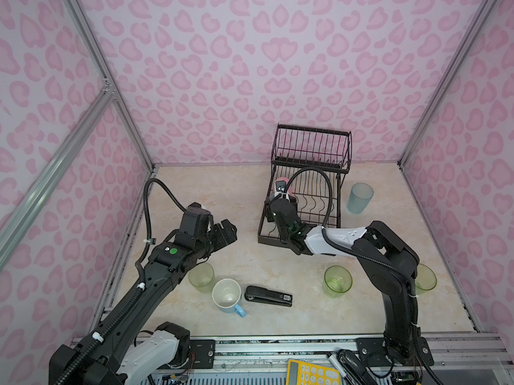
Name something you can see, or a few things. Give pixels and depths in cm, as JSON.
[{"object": "white mug blue handle", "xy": [226, 293], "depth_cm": 84.9}, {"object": "black stapler", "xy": [259, 294], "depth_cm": 80.7}]
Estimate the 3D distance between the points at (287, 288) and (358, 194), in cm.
42.5
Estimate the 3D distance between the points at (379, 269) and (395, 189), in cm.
72.5
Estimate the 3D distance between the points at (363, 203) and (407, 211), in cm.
20.0
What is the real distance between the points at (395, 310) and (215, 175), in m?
0.860
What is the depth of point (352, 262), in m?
0.923
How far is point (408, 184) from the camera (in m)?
1.212
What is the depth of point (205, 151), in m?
1.213
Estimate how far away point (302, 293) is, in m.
0.856
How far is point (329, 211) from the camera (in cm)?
71.5
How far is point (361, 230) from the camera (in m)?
0.582
